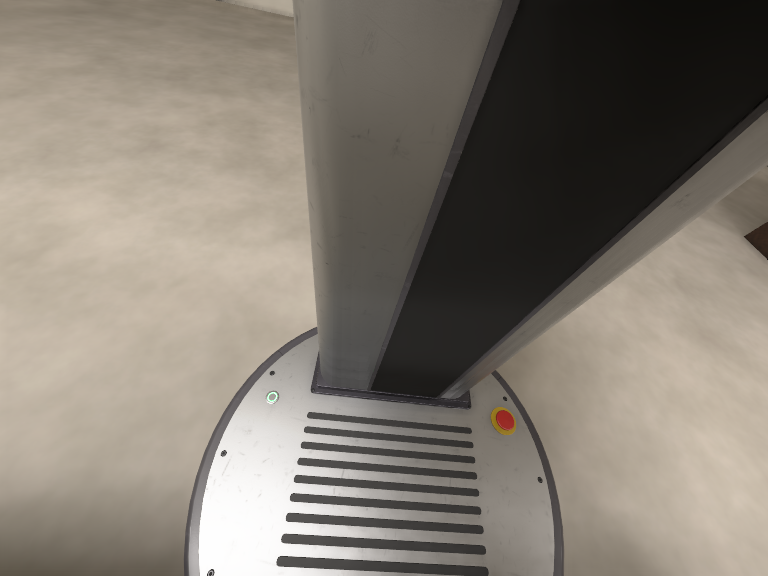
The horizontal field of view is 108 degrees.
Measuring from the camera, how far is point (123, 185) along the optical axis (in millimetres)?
1057

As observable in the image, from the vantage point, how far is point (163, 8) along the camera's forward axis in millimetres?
2345

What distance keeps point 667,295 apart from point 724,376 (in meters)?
0.343

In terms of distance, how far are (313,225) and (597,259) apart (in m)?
0.211

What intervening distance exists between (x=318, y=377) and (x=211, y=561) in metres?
0.254

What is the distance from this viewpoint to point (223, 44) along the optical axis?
207.1 centimetres

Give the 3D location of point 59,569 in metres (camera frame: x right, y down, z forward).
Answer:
(-0.566, 0.491, 0.486)

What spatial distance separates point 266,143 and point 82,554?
58.31 inches

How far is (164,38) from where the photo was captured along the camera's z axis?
6.447 feet

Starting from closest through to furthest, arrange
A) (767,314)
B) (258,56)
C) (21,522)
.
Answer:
1. (21,522)
2. (767,314)
3. (258,56)

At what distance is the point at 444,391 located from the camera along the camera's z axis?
0.464 meters

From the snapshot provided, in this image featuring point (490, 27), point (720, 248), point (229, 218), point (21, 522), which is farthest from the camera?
point (720, 248)

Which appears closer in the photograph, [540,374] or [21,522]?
[21,522]

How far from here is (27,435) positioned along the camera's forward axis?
0.585 meters

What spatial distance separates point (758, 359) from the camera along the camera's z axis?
1.032m

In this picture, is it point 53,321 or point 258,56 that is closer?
point 53,321

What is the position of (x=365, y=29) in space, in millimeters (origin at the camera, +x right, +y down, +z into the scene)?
(-7, -104, 112)

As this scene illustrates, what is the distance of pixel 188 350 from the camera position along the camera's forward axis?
737 millimetres

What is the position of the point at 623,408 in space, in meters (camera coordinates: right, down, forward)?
(0.715, 0.360, 0.832)

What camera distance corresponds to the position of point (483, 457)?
469mm

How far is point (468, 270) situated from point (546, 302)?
8.6cm

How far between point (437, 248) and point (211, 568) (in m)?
0.478
